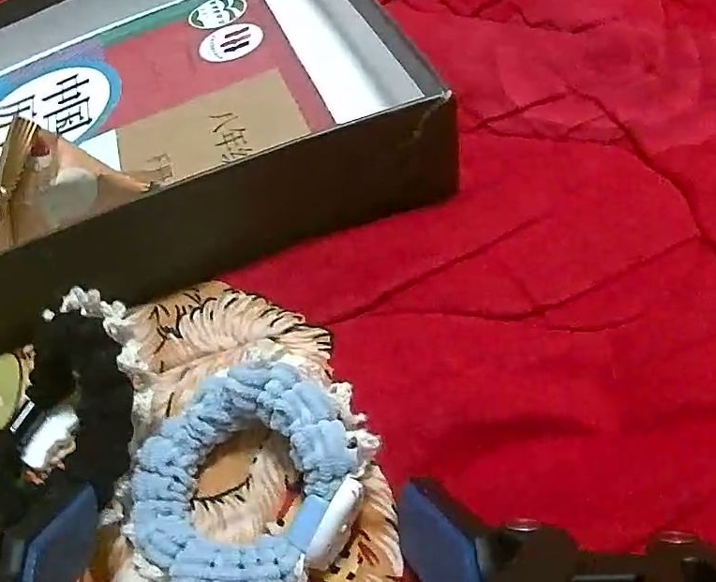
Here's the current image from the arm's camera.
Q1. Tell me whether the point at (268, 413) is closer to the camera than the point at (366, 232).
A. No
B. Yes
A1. B

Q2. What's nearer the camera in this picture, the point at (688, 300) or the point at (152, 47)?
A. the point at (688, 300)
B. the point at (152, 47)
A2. A

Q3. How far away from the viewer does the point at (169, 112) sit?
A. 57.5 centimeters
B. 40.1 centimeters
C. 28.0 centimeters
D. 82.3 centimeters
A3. C

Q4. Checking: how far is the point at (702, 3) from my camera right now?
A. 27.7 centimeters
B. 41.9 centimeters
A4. A

